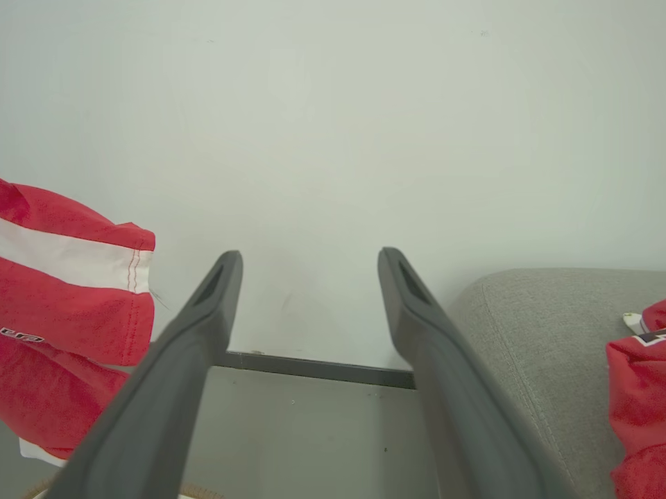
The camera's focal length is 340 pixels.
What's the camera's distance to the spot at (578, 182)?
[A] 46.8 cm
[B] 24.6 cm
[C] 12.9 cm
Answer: A
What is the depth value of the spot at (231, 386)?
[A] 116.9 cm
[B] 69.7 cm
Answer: B
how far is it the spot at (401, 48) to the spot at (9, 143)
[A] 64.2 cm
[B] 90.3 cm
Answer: A
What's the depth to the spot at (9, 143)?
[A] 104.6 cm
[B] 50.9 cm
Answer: B
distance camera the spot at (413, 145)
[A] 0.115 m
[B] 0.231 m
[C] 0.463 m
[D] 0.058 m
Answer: C
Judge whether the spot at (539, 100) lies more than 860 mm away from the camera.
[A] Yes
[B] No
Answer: B
